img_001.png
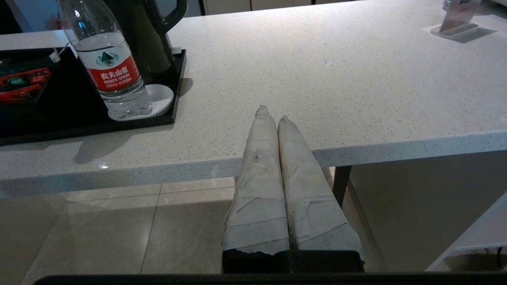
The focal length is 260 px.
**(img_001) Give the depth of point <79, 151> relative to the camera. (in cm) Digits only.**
36.0

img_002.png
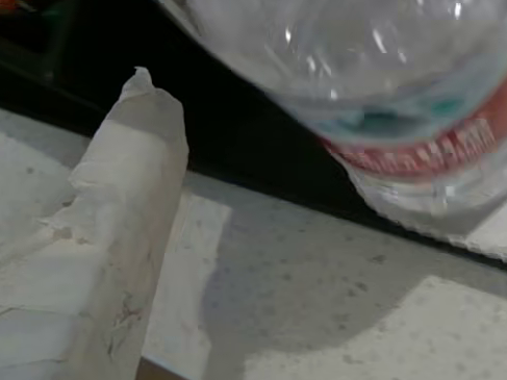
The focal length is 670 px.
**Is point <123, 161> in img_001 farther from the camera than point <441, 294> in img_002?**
Yes.

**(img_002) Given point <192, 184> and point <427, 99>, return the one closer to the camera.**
point <427, 99>

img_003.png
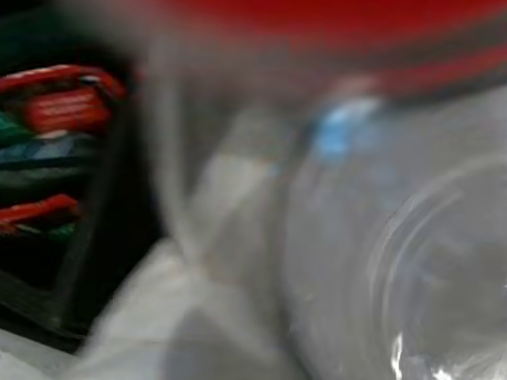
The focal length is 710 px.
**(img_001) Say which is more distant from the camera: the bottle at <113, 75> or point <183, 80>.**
point <183, 80>

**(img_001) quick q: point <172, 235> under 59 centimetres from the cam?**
No.

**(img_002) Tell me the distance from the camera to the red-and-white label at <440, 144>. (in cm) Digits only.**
13.0

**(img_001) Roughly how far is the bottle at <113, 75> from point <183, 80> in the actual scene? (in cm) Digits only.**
15.7

